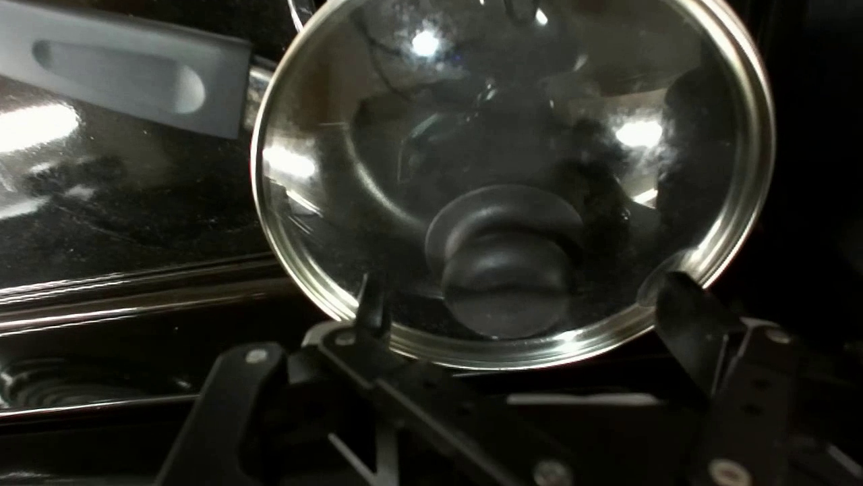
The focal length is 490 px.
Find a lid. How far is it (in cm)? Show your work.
Pixel: (514, 147)
Opposite edges: (255, 184), (768, 184)
Size in the image = 768 - 255 = 513 px
Physical size ≈ 18.9 cm
Distance from the camera = focal length * physical size / size in the image = 490 * 18.9 / 513 = 18.1 cm
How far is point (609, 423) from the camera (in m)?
0.091
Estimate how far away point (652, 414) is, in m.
0.094
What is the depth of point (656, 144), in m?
0.190
